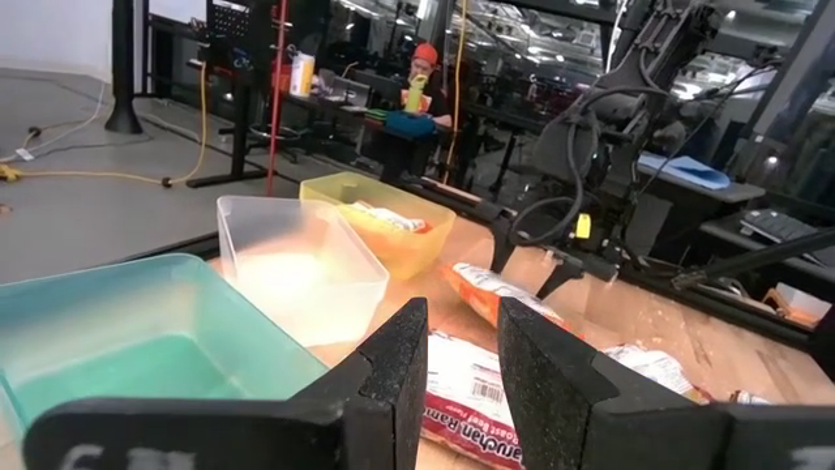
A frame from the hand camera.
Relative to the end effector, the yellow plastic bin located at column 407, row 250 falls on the left.
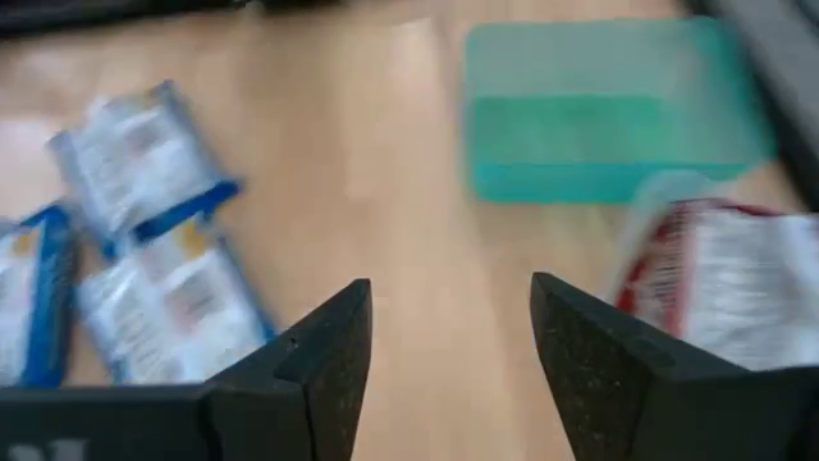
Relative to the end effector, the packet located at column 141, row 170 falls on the left.
